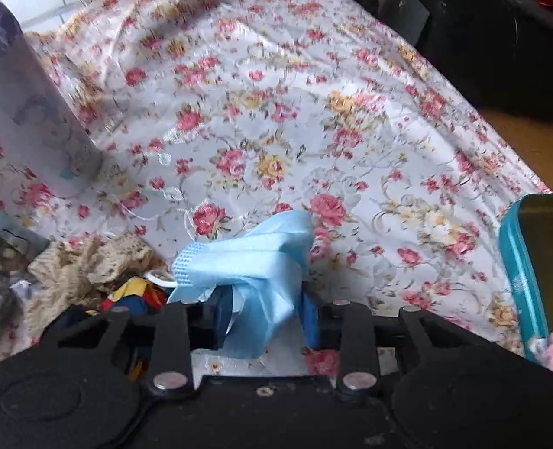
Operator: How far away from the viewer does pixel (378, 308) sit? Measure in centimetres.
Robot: Pixel (378, 308) sits about 18.9cm away.
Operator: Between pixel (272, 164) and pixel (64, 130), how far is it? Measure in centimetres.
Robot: Around 17.1cm, point to point.
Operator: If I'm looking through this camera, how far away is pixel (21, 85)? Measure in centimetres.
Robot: 15.4cm or so.
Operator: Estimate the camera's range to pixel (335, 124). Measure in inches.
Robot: That's 10.5in.
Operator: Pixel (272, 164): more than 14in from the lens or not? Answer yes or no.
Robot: no
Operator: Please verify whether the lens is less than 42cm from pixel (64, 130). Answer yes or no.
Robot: yes
